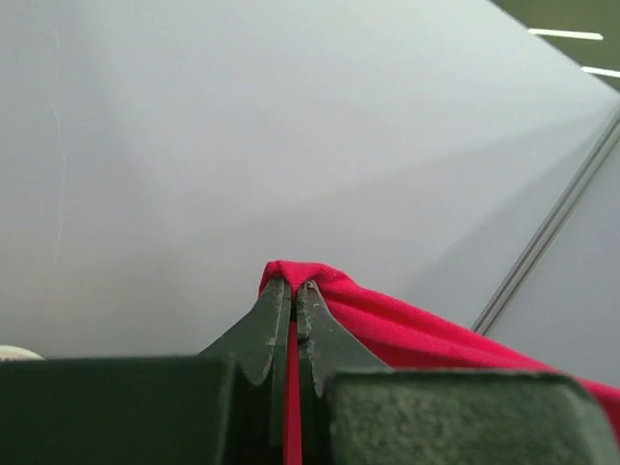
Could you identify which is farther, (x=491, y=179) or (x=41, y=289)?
(x=491, y=179)

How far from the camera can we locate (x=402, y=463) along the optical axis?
0.101ft

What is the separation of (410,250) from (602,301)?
15.96 inches

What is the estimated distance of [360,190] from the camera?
0.86m

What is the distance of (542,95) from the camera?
907 mm

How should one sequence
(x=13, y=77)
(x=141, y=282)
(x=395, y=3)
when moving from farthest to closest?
(x=141, y=282), (x=395, y=3), (x=13, y=77)

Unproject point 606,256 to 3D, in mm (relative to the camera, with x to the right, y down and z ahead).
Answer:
(628, 51, 945)

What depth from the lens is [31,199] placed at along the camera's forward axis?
678mm

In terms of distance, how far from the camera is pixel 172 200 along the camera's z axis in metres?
0.75

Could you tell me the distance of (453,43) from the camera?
79.6cm

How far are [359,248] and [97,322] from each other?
20.61 inches

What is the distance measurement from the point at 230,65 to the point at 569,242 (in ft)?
2.75

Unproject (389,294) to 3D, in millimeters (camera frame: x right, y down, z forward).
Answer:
(178, 138, 1003)

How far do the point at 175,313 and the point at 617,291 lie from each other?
0.89m

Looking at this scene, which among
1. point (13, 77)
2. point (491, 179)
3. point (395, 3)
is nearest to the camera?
point (13, 77)

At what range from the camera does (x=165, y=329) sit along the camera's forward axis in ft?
2.83

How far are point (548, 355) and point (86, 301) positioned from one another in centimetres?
95.9

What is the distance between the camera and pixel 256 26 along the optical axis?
0.68 m

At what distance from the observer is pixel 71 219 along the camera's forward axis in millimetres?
712

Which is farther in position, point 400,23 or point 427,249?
point 427,249

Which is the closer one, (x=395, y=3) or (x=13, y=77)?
(x=13, y=77)

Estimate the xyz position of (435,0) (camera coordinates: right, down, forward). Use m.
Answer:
(0.211, -0.392, 0.751)

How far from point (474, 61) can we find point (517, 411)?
0.91 m
